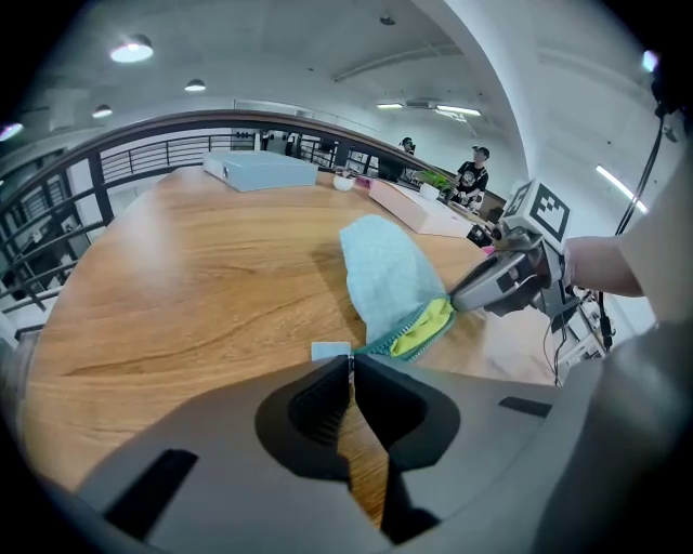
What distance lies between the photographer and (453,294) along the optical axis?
6.90 inches

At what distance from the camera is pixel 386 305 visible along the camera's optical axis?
0.501 feet

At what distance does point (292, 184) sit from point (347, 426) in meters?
0.493

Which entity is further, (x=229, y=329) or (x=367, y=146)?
(x=367, y=146)

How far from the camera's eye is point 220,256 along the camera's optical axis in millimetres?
157

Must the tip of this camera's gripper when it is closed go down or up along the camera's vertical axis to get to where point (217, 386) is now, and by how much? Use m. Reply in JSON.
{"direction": "down", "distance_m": 0.020}

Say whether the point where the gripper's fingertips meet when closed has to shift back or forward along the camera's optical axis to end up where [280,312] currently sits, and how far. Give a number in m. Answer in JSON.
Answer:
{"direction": "forward", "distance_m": 0.023}

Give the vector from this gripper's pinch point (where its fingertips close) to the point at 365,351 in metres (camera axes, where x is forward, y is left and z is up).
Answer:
(0.015, -0.007, -0.009)

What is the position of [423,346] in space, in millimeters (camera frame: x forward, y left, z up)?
(137, -72, -68)

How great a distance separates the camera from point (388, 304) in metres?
0.154

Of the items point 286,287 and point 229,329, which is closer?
point 229,329

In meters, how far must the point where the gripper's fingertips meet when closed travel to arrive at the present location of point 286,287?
0.091

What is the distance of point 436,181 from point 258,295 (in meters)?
0.540

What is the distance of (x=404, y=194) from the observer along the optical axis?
39.7cm

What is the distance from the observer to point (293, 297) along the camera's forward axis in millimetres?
149

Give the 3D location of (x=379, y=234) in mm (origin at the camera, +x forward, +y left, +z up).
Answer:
(189, -38, 48)

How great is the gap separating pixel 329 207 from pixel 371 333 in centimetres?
29.6

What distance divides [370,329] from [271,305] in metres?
0.090

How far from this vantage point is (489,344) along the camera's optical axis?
0.169 meters

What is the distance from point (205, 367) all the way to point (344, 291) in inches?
5.46

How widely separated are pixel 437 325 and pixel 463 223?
47.2 centimetres

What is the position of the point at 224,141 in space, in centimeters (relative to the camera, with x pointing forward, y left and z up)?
(355.7, 387.1, 423.2)

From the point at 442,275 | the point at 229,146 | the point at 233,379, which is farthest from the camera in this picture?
the point at 229,146

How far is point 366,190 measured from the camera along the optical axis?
591 millimetres

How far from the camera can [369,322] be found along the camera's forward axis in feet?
0.468

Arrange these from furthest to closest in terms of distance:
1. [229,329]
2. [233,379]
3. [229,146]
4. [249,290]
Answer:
[229,146] > [249,290] > [229,329] > [233,379]

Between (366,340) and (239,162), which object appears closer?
(366,340)
